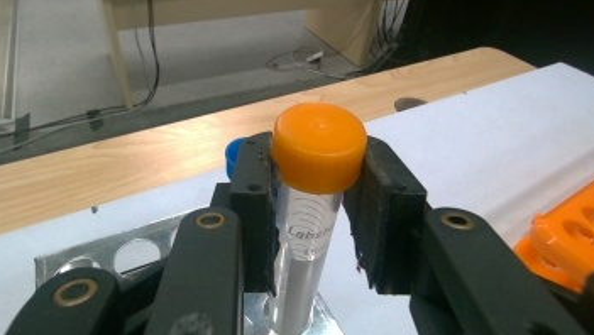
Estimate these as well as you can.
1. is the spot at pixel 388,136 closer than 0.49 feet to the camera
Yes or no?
No.
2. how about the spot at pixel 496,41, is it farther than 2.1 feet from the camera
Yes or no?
Yes.
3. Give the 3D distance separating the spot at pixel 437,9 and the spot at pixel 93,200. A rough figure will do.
Close to 4 feet.
